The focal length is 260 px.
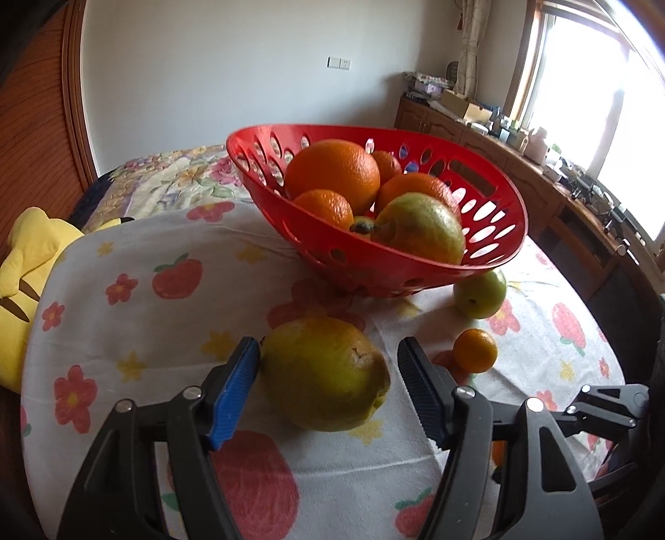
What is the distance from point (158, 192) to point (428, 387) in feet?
3.120

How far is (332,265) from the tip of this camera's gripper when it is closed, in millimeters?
42

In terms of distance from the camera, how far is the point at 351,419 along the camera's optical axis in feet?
0.332

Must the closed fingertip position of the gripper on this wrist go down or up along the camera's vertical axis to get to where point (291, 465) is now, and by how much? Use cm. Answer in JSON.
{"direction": "down", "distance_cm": 7.1}

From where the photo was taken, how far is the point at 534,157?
1.028 meters

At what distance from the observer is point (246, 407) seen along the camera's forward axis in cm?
13.3

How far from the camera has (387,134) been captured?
0.264 metres

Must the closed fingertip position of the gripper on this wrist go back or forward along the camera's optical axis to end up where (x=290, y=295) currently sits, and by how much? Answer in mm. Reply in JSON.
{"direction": "forward", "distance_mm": 65}

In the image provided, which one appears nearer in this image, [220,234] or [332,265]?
[332,265]

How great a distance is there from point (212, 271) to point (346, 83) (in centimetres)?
199.8

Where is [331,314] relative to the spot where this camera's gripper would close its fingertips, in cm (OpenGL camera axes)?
(0.1, 0.6, -5.8)

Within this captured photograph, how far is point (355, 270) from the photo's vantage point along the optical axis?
0.441ft

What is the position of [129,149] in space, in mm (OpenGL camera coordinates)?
(-1539, 966, -1315)

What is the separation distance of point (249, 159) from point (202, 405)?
174mm

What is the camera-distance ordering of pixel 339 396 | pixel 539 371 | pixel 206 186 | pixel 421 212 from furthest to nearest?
pixel 206 186
pixel 539 371
pixel 421 212
pixel 339 396

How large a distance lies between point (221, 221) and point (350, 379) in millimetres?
215

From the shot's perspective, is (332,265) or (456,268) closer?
(456,268)

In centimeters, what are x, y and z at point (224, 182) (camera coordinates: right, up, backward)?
(-37.5, 33.1, -80.8)

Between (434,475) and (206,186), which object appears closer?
(434,475)

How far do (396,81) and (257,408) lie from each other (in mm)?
2290

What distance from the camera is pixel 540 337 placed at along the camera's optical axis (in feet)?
0.646

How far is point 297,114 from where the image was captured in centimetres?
165.9

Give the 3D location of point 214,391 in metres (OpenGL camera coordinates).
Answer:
(-0.039, -0.039, -0.074)

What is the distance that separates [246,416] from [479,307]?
0.186 metres

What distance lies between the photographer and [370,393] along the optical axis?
4.03 inches

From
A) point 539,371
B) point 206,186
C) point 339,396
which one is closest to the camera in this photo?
point 339,396

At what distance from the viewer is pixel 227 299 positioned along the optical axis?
0.184m
